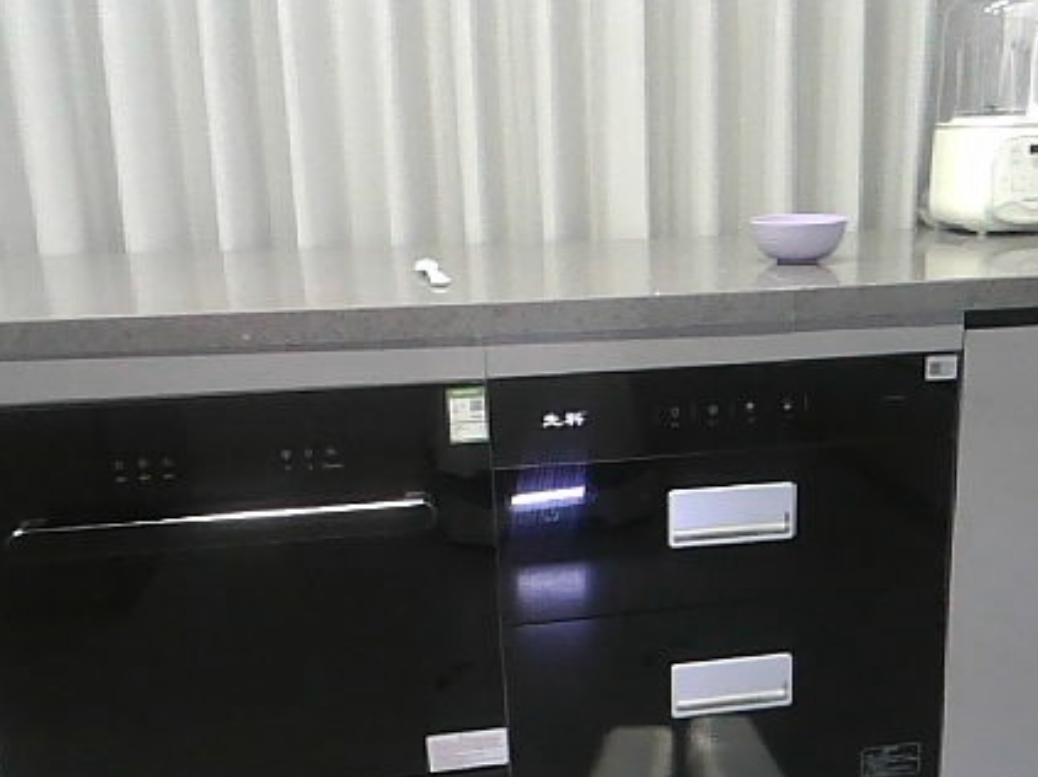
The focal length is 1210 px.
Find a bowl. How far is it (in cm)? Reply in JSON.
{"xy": [793, 239], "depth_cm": 158.0}
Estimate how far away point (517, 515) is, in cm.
144.6
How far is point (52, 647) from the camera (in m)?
1.365
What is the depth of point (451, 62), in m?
1.880
